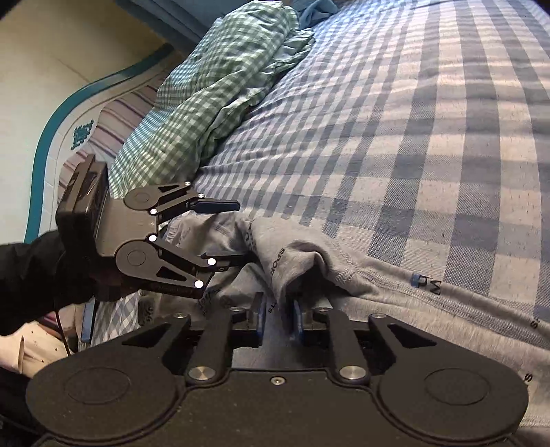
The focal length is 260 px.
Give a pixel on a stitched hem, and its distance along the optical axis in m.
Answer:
(371, 275), 0.149 m

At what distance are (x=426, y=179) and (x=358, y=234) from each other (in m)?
0.070

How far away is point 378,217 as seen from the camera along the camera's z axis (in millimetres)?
187

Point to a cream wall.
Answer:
[52,52]

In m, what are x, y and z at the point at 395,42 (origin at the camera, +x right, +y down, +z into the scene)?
(0.185, -0.312, 0.288)

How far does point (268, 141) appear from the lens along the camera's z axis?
14.60 inches

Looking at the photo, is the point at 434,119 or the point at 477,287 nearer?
the point at 477,287

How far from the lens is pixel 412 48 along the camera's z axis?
0.255 m

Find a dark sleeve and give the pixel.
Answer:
(31, 275)

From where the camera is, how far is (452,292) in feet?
0.401

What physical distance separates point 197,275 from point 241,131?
349 millimetres

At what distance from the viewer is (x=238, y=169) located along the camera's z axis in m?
0.388

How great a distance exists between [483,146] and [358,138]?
13.0 cm

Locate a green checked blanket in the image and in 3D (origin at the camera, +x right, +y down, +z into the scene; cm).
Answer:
[213, 89], at (-13.0, -29.6, 44.1)

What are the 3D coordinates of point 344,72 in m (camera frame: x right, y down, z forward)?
(0.104, -0.261, 0.334)

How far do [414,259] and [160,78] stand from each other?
4.622 ft

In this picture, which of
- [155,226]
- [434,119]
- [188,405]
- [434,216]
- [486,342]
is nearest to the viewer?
[188,405]

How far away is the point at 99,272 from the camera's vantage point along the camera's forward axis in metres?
0.199

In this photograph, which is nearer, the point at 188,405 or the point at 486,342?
the point at 188,405

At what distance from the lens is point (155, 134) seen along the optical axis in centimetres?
50.6

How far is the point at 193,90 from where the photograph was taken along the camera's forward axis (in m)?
0.549
